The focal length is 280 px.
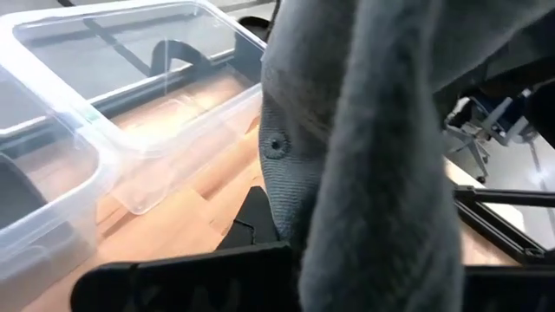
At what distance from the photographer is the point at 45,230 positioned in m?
0.16

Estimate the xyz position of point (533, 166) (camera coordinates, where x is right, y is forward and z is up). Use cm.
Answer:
(262.4, 286.9, -8.3)

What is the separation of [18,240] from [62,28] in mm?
228

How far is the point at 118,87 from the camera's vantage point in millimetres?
387

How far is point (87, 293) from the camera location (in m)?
0.04

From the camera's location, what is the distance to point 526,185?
2529 mm

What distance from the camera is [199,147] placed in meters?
0.33

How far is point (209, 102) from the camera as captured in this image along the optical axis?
0.50m

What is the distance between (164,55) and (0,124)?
21.7 cm

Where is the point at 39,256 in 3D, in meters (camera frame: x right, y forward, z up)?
(-0.179, 0.207, -0.073)

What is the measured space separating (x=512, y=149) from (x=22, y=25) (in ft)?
12.67

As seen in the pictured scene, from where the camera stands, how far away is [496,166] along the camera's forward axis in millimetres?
2566

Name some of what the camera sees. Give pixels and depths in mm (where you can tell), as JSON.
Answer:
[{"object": "bins", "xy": [130, 104], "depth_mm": 416}, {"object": "grey cap", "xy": [364, 147]}]

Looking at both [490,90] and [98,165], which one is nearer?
[490,90]

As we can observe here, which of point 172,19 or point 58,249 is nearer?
point 58,249

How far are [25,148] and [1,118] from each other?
0.05 metres

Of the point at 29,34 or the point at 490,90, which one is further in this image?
the point at 29,34

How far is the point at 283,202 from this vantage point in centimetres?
8.6
